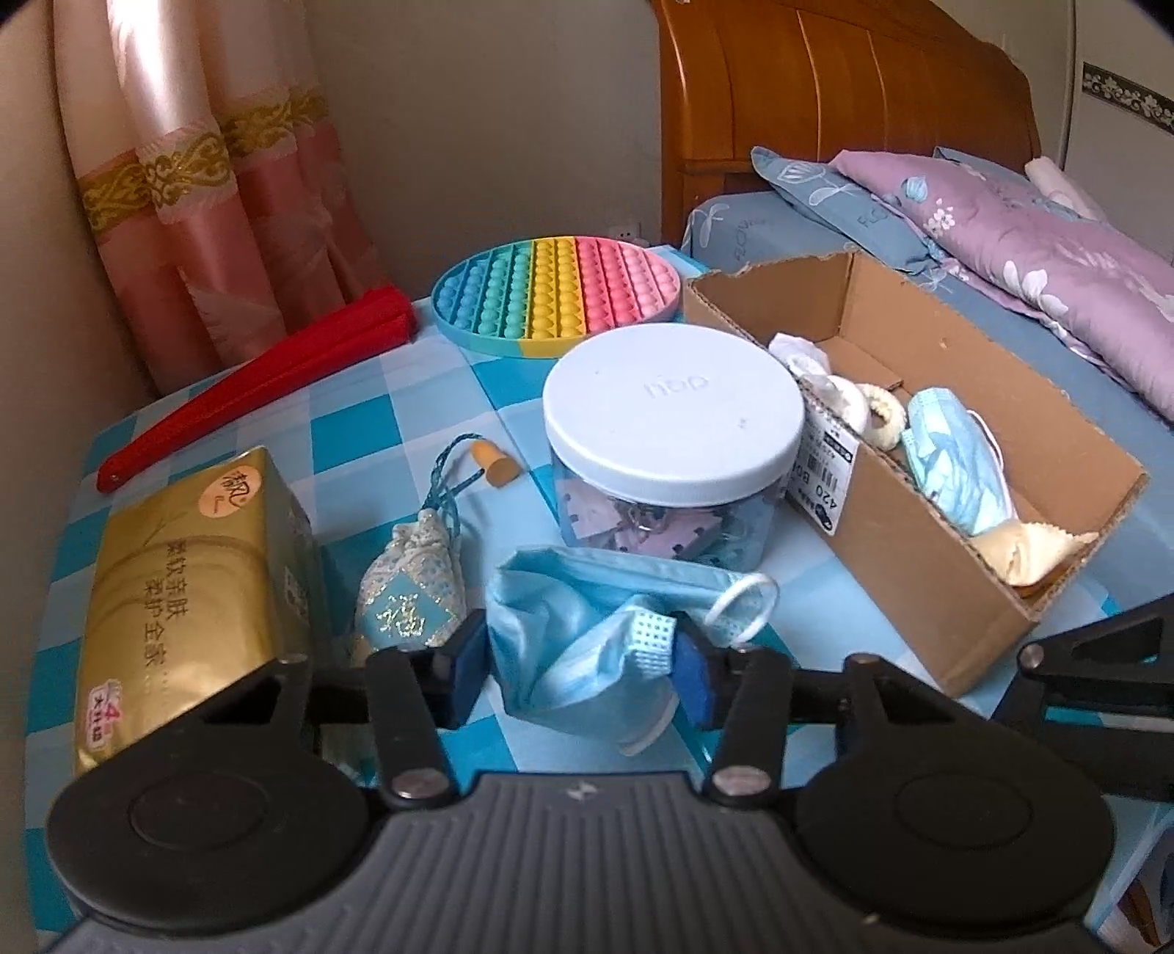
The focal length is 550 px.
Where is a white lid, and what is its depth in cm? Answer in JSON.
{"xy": [666, 415], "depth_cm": 18.8}
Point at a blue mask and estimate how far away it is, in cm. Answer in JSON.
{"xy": [955, 459], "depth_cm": 20.6}
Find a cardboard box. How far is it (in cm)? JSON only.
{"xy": [886, 332], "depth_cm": 29.5}
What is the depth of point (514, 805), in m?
0.055
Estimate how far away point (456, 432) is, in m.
0.301
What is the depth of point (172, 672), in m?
0.131
